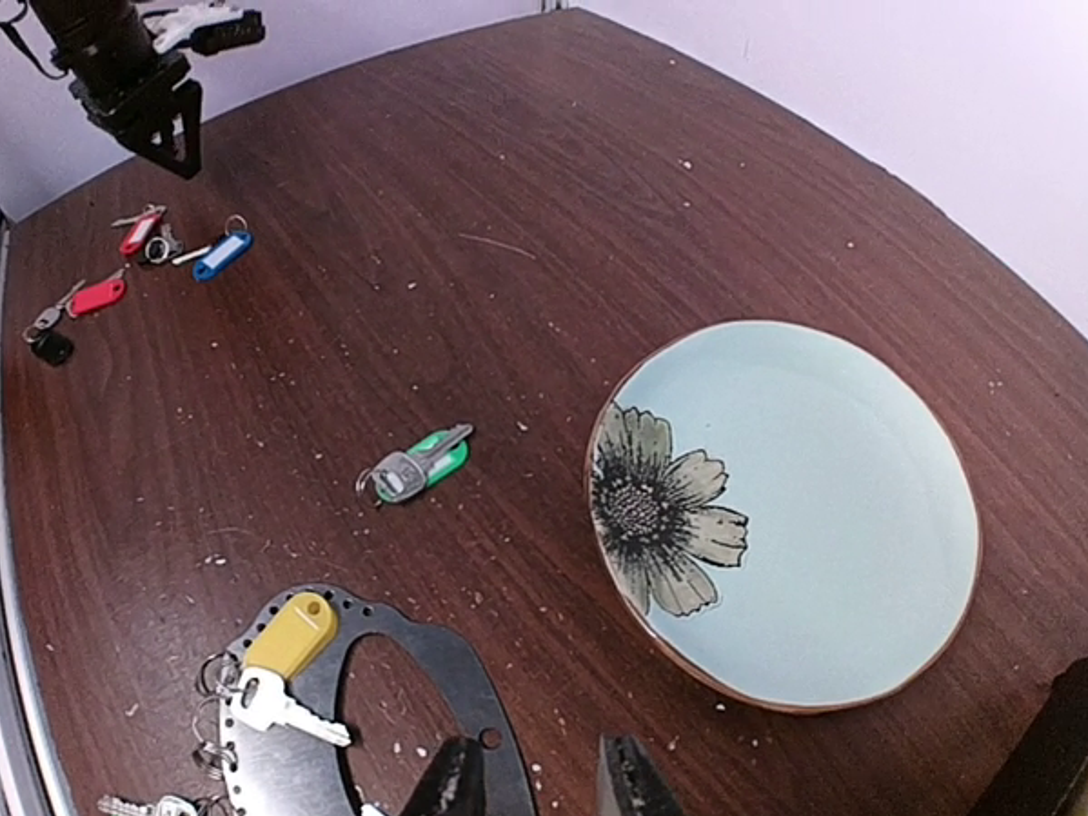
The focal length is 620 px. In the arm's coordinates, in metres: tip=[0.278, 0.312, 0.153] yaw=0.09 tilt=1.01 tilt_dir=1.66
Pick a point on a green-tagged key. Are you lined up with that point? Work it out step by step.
Green-tagged key: at (404, 473)
Spot straight below the gripper: (538, 786)
Error right in the picture ≈ -0.060 m
Error up in the picture ≈ 0.138 m
Picture right, in the arm's axes = (cos(yaw), sin(yaw)) = (cos(0.09), sin(0.09)) = (0.996, 0.090)
Picture up, in the arm's axes = (-sin(yaw), cos(yaw)) = (-0.090, 0.996)
Move = error right · picture right + error up · picture up = -0.060 · (0.996, 0.090) + 0.138 · (-0.090, 0.996) = (-0.072, 0.132) m
Target = tip + move = (0.278, 0.312) + (-0.072, 0.132) = (0.206, 0.444) m
Length of the move = √((-0.072)² + 0.132²) = 0.150 m
Lined up (within 0.02 m)? 0.150 ≥ 0.02, so no
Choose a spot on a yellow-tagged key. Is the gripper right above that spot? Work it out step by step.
Yellow-tagged key: at (302, 627)
Spot straight below the gripper: (538, 786)
Error right in the picture ≈ -0.098 m
Error up in the picture ≈ 0.061 m
Picture right, in the arm's axes = (cos(yaw), sin(yaw)) = (cos(0.09), sin(0.09)) = (0.996, 0.090)
Picture up, in the arm's axes = (-sin(yaw), cos(yaw)) = (-0.090, 0.996)
Move = error right · picture right + error up · picture up = -0.098 · (0.996, 0.090) + 0.061 · (-0.090, 0.996) = (-0.103, 0.052) m
Target = tip + move = (0.278, 0.312) + (-0.103, 0.052) = (0.175, 0.364) m
Length of the move = √((-0.103)² + 0.052²) = 0.115 m
Lined up (within 0.02 m)? 0.115 ≥ 0.02, so no
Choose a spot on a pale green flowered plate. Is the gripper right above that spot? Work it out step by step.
Pale green flowered plate: at (780, 491)
Spot straight below the gripper: (538, 786)
Error right in the picture ≈ 0.116 m
Error up in the picture ≈ 0.123 m
Picture right, in the arm's axes = (cos(yaw), sin(yaw)) = (cos(0.09), sin(0.09)) = (0.996, 0.090)
Picture up, in the arm's axes = (-sin(yaw), cos(yaw)) = (-0.090, 0.996)
Move = error right · picture right + error up · picture up = 0.116 · (0.996, 0.090) + 0.123 · (-0.090, 0.996) = (0.104, 0.133) m
Target = tip + move = (0.278, 0.312) + (0.104, 0.133) = (0.382, 0.445) m
Length of the move = √(0.104² + 0.133²) = 0.169 m
Lined up (within 0.02 m)? 0.169 ≥ 0.02, so no
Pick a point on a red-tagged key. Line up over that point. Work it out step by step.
Red-tagged key: at (109, 291)
Spot straight below the gripper: (538, 786)
Error right in the picture ≈ -0.300 m
Error up in the picture ≈ 0.283 m
Picture right, in the arm's axes = (cos(yaw), sin(yaw)) = (cos(0.09), sin(0.09)) = (0.996, 0.090)
Picture up, in the arm's axes = (-sin(yaw), cos(yaw)) = (-0.090, 0.996)
Move = error right · picture right + error up · picture up = -0.300 · (0.996, 0.090) + 0.283 · (-0.090, 0.996) = (-0.324, 0.255) m
Target = tip + move = (0.278, 0.312) + (-0.324, 0.255) = (-0.046, 0.567) m
Length of the move = √((-0.324)² + 0.255²) = 0.412 m
Lined up already (within 0.02 m)? 0.412 ≥ 0.02, so no
